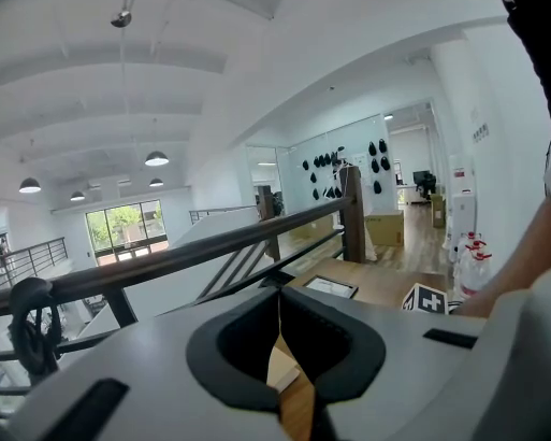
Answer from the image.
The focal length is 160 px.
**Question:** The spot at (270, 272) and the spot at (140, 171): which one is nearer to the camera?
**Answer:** The spot at (270, 272).

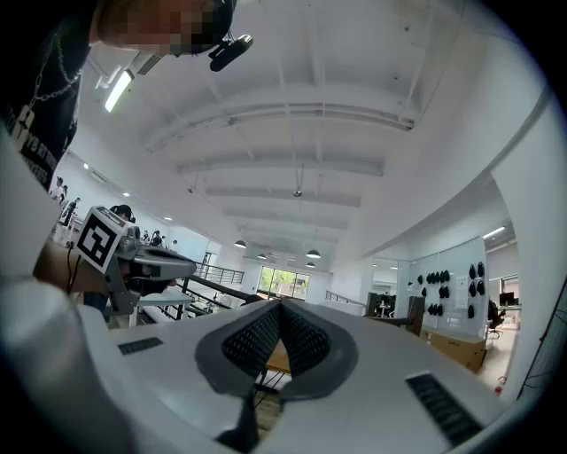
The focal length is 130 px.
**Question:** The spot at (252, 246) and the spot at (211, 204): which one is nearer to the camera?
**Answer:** The spot at (211, 204).

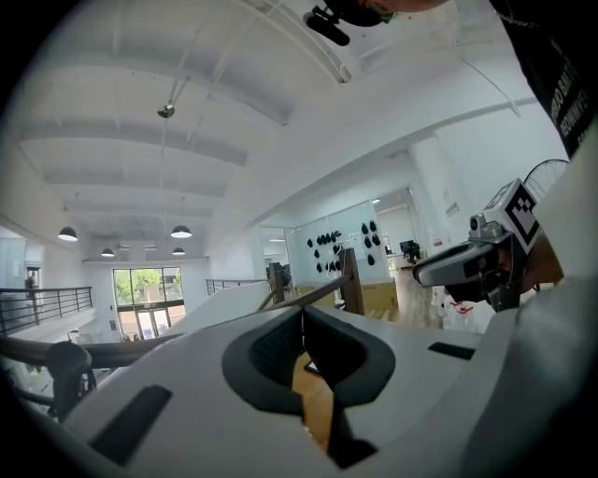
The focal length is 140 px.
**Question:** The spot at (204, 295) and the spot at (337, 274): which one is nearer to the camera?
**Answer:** The spot at (337, 274).

